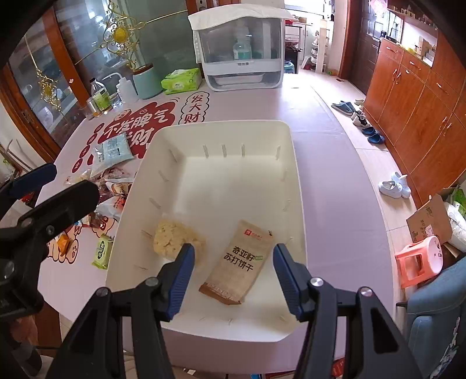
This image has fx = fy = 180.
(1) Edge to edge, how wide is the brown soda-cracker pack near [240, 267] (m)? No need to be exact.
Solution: 0.06 metres.
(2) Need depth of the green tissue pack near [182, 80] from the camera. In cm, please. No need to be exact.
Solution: 49 centimetres.
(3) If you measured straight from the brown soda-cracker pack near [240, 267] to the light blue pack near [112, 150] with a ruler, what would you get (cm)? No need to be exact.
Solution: 42 centimetres.
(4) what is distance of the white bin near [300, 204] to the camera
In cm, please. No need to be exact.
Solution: 19 centimetres.
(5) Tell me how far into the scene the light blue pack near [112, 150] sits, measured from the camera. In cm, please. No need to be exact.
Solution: 38 centimetres.
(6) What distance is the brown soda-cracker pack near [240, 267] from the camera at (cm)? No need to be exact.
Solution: 23 centimetres.
